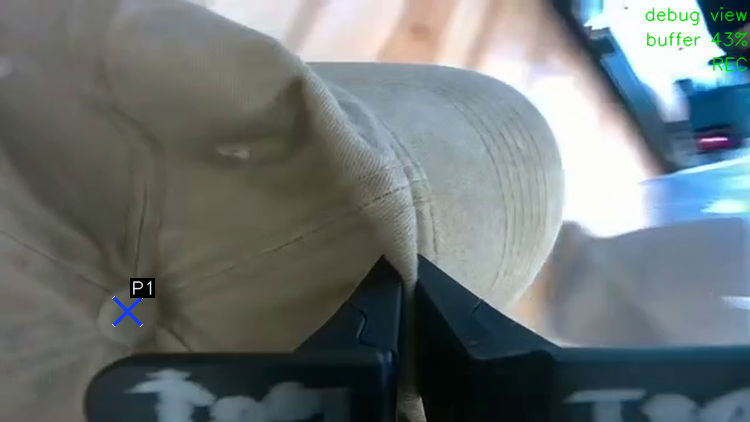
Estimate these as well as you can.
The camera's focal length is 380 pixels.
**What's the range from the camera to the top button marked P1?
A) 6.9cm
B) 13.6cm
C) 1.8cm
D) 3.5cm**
B)

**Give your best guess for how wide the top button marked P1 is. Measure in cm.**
2.0cm.

